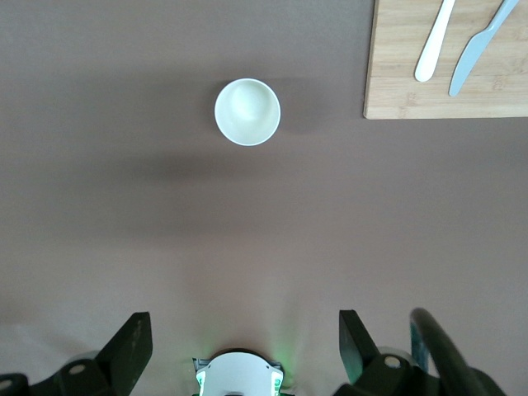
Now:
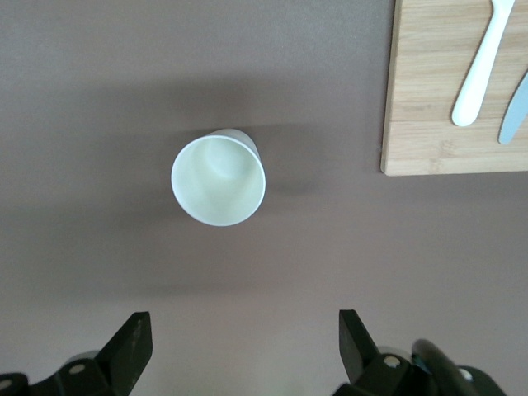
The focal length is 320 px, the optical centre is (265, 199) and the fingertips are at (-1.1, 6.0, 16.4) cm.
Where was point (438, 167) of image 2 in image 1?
[405, 113]
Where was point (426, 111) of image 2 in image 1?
[397, 70]
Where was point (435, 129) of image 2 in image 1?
[403, 84]
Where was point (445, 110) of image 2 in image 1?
[410, 69]
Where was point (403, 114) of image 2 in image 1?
[380, 71]
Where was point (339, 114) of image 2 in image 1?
[334, 70]
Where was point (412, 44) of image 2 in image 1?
[387, 18]
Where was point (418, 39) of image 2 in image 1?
[392, 15]
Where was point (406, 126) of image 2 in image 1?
[382, 81]
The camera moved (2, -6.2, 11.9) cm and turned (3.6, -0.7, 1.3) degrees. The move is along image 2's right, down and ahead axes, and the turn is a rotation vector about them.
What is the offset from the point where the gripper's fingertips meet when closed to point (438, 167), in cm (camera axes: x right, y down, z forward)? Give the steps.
Same point in image 1: (405, 113)
Lens distortion: small
With the camera's turn undone = (405, 113) rotated by (-3.6, 0.7, -1.3) degrees = (406, 131)
Shift in y = 131 - 167 = -36 px
Pixels from centre = 131 - 199 = -68 px
Depth = (focal length × move down - pixels from centre × move ahead) / shift = (320 × (-6.2) - (-68) × 11.9) / (-36) = (-1984 - (-809.2)) / (-36) = -1174.8 / (-36) = 32.6 cm
Right of the camera = (x - centre x) × depth / focal length = (438 - 265) × 32.6 / 320 = 17.6 cm
Down from the camera = (y - centre y) × depth / focal length = (167 - 199) × 32.6 / 320 = -3.3 cm
Offset = (right, down, depth) - fingertips = (17.6, -3.3, 32.6) - (-1.1, 6.0, 16.4) = (18.7, -9.3, 16.2) cm
Between the fingers? no
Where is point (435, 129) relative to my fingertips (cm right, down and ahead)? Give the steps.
Same point in image 1: (403, 84)
Lens distortion: small
With the camera's turn undone = (403, 84) rotated by (-3.6, 0.7, -1.3) degrees = (402, 103)
Shift in x = 402 - 435 = -33 px
Pixels from centre = 402 - 265 = 137 px
Depth = (focal length × move right - pixels from centre × move ahead) / shift = (320 × 2 - 137 × 11.9) / (-33) = (640 - 1630.3) / (-33) = -990.3 / (-33) = 30.0 cm
Right of the camera = (x - centre x) × depth / focal length = (435 - 265) × 30.0 / 320 = 15.9 cm
Down from the camera = (y - centre y) × depth / focal length = (129 - 199) × 30.0 / 320 = -6.6 cm
Offset = (right, down, depth) - fingertips = (15.9, -6.6, 30.0) - (-1.1, 6.0, 16.4) = (17.0, -12.6, 13.6) cm
Between the fingers? no
